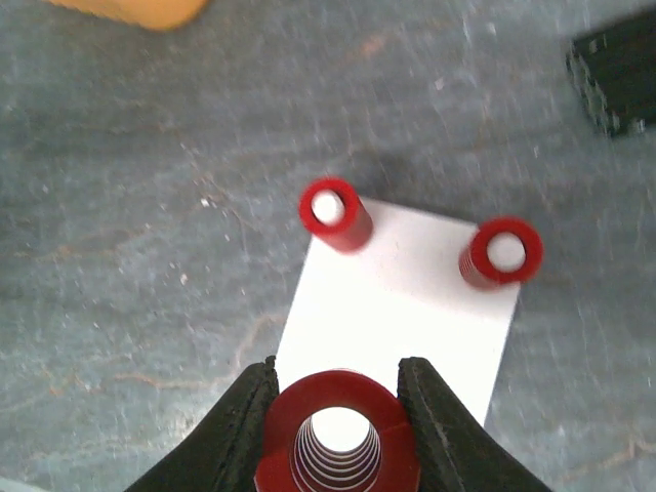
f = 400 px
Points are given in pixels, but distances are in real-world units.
The distance of the spot at pixel 56,340 from the spot at pixel 590,418 is about 34.7 cm.
Measured from the camera, the spot at pixel 71,171 is 30.6 cm away.
Along the camera's viewing axis, the spot at pixel 560,446 is 21.0 cm out.
The spot at pixel 56,340 sits deeper in the scene than the spot at pixel 590,418, by 7.9 cm.
The 3D distance between the spot at pixel 21,300 and the spot at pixel 187,91 comes to 20.3 cm.
By my estimate, the spot at pixel 206,130 is 28.4 cm from the camera.
From the viewpoint of this photo, the spot at pixel 21,300 is 30.0 cm away.
